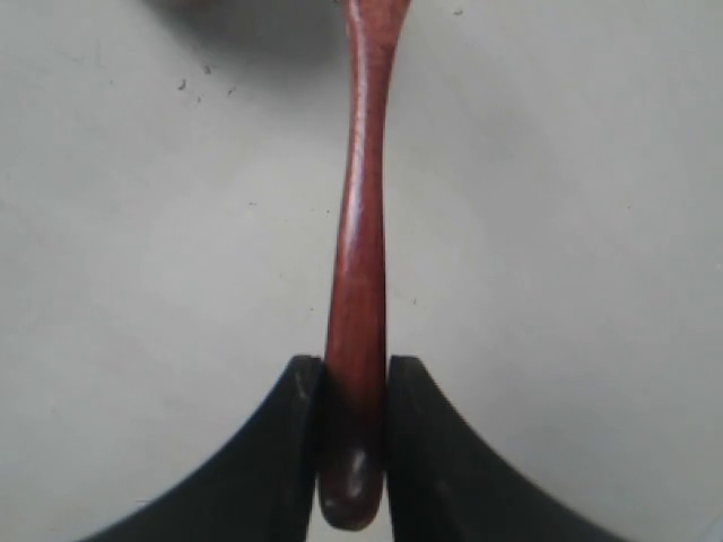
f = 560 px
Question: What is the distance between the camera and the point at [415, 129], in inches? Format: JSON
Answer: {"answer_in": 10.9}

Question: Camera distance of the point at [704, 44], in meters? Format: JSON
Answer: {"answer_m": 0.318}

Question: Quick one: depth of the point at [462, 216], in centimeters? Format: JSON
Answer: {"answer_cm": 30.1}

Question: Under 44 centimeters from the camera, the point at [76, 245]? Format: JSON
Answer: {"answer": true}

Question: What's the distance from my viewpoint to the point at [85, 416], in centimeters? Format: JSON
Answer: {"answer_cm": 26.9}

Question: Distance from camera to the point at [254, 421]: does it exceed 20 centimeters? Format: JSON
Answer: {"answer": false}

